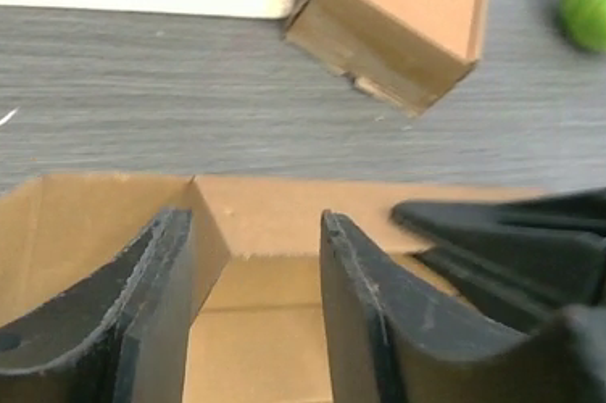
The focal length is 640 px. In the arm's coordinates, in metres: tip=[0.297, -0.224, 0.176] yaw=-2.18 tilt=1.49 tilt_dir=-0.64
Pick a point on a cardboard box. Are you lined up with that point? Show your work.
Cardboard box: pixel (392, 7)
Where the gripper would land, going straight down: (104, 388)
Error right in the image ~ 0.129 m
Error up in the image ~ 0.223 m
Image right, in the arm's axes = (cos(yaw), sin(yaw)) = (cos(-2.18), sin(-2.18)) = (-0.572, -0.820)
Image up, in the arm's axes = (-sin(yaw), cos(yaw)) = (0.820, -0.572)
Move = error right * image right + error up * image up = 0.129 * (-0.572, -0.820) + 0.223 * (0.820, -0.572) = (0.109, -0.233) m
Goal = tip + move = (0.297, -0.224) + (0.109, -0.233) = (0.406, -0.457) m
Length of the move = sqrt(0.109**2 + (-0.233)**2) = 0.257 m
Lined up (within 0.02 m)? 0.257 >= 0.02, so no
